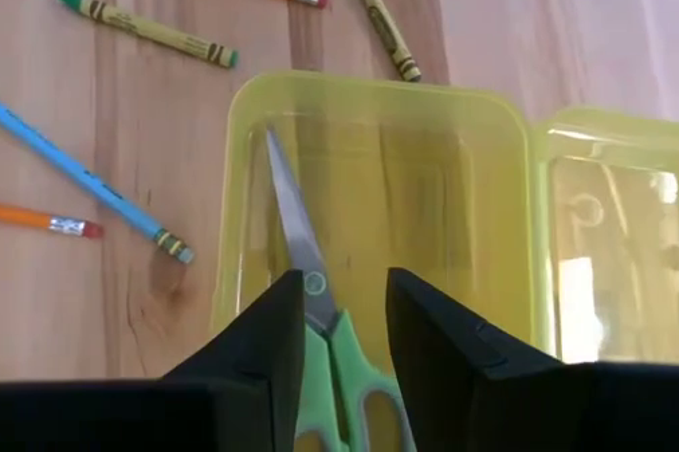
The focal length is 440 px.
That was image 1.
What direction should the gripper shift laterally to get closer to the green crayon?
left

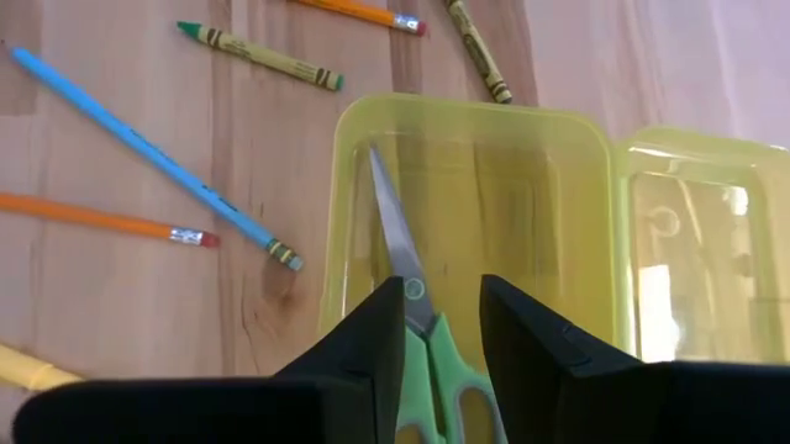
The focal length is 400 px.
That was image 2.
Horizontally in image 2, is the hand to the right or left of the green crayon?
right

